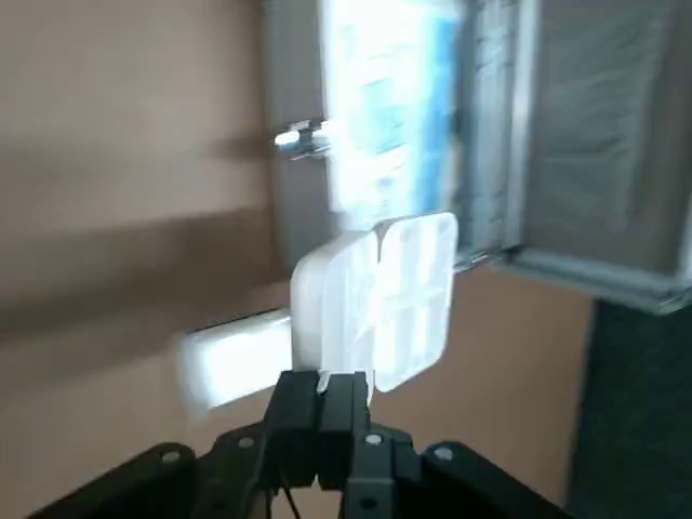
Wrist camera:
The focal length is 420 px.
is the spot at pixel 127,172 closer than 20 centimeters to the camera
No
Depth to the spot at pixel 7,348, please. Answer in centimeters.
~31.3 centimeters
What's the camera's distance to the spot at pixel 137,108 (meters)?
~0.322 meters
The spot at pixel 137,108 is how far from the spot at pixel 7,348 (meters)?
~0.208 meters
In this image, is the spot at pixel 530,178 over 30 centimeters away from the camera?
Yes
